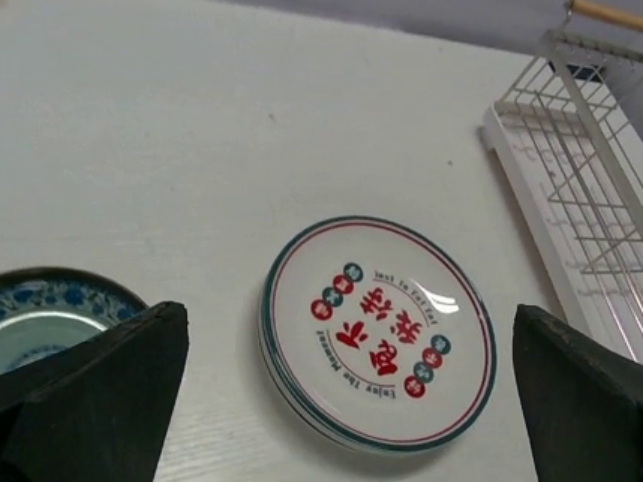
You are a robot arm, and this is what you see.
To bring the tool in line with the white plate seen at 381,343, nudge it right.
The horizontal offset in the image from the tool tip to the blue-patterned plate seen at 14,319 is 21.7 centimeters to the left.
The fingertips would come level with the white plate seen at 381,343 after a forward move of 15.9 centimeters.
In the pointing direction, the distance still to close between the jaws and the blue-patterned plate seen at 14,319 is 11.5 centimeters.
